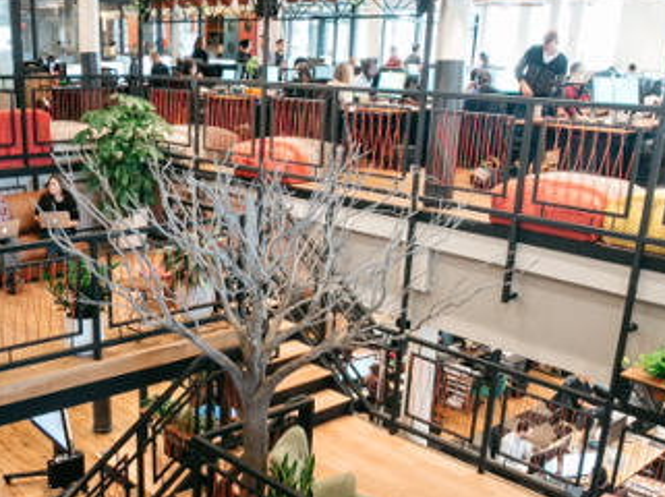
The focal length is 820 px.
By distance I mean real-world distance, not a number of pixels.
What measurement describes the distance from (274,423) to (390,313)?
2461 millimetres

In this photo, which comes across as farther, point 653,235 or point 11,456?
point 11,456

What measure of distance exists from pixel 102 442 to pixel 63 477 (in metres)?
3.29

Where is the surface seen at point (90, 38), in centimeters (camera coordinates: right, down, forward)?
(-362, -308, 1235)

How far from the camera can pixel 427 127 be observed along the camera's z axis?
8.50 meters

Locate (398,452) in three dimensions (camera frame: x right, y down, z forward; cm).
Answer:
(61, 191, 755)

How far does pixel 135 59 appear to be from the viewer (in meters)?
12.3

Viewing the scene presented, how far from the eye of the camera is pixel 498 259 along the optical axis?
754cm

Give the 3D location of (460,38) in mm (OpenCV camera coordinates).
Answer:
(1245, -2048, 8658)

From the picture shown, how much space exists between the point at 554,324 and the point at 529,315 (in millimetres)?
245

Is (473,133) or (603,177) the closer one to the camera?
(603,177)

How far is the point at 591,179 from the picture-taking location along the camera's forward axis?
725 centimetres

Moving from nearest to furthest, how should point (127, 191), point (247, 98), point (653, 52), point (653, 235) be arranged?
point (653, 235), point (127, 191), point (247, 98), point (653, 52)

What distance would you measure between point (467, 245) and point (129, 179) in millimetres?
3510

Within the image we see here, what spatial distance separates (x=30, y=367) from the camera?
21.2ft

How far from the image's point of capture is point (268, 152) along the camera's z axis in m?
9.52

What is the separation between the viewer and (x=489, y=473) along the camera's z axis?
7345 millimetres

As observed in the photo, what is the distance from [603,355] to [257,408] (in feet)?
10.6

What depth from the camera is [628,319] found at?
6.82 m

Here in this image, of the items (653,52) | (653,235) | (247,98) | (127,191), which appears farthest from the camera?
(653,52)

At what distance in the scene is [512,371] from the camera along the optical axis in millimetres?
6561

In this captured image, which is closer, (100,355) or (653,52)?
(100,355)

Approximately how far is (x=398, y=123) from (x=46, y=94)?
6229mm
